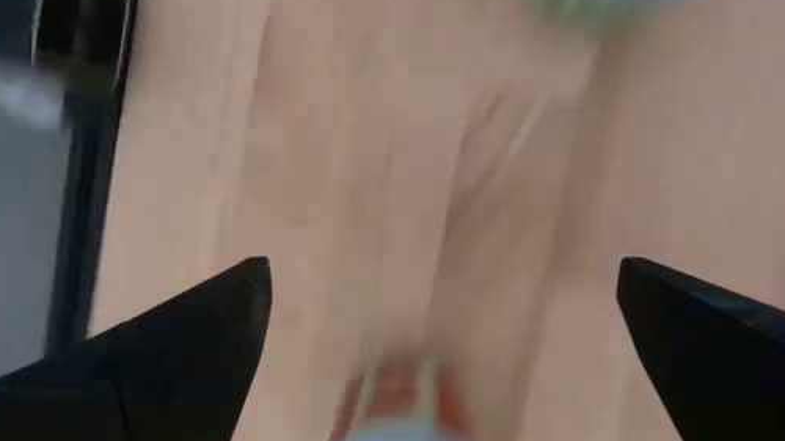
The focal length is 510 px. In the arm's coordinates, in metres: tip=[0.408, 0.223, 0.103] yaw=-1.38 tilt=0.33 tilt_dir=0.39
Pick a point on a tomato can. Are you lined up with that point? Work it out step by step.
Tomato can: pixel (393, 429)
Going straight down, the gripper lands at: (446, 221)
Offset right in the picture ≈ -0.018 m
Offset up in the picture ≈ -0.067 m
Picture right, in the arm's axes = (cos(yaw), sin(yaw)) = (cos(-1.38), sin(-1.38)) = (0.190, -0.982)
Picture up, in the arm's axes = (-sin(yaw), cos(yaw)) = (0.982, 0.190)
Move = offset right × picture right + offset up × picture up = -0.018 × (0.190, -0.982) + (-0.067) × (0.982, 0.190) = (-0.069, 0.005) m
Goal = tip + move = (0.408, 0.223) + (-0.069, 0.005) = (0.339, 0.228) m
Length of the move = √((-0.069)² + 0.005²) = 0.069 m
Lined up (within 0.02 m)? 0.069 ≥ 0.02, so no
